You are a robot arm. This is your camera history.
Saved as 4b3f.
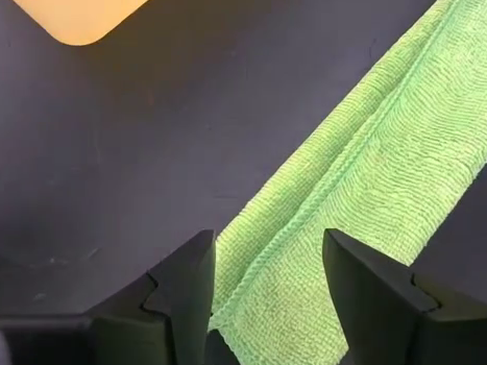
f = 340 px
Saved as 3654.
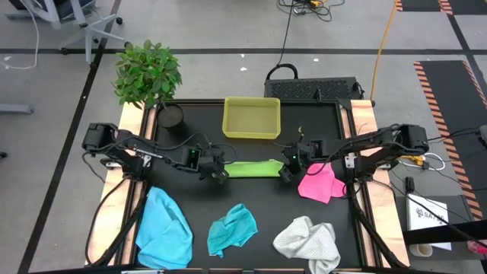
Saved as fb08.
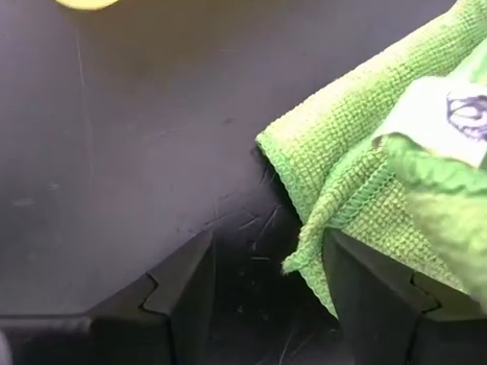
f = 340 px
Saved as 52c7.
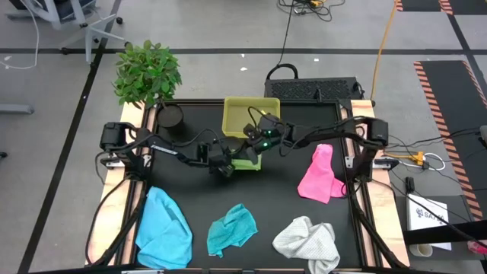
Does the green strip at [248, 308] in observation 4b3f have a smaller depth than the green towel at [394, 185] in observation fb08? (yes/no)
no
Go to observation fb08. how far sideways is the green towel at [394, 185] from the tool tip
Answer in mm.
42 mm to the right
